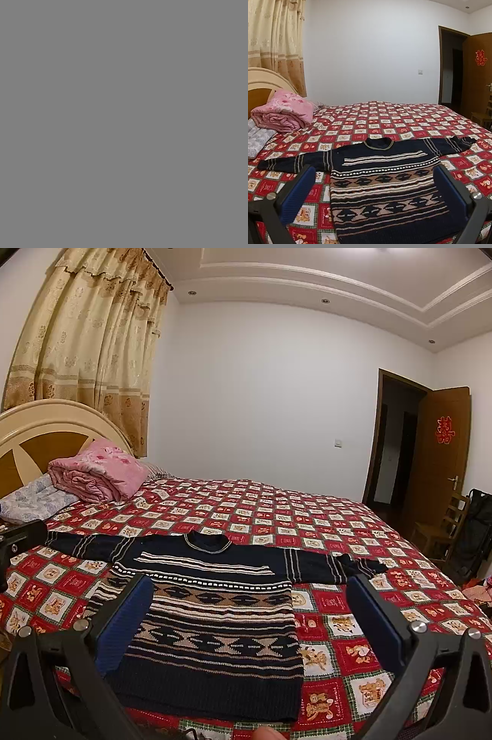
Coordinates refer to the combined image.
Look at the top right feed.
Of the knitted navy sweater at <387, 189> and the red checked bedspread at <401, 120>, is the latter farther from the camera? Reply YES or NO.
YES

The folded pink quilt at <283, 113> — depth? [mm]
893mm

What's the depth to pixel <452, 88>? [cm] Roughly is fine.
390cm

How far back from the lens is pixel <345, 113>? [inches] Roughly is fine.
53in

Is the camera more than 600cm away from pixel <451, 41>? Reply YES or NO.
NO

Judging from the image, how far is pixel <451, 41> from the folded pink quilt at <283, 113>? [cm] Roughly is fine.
354cm

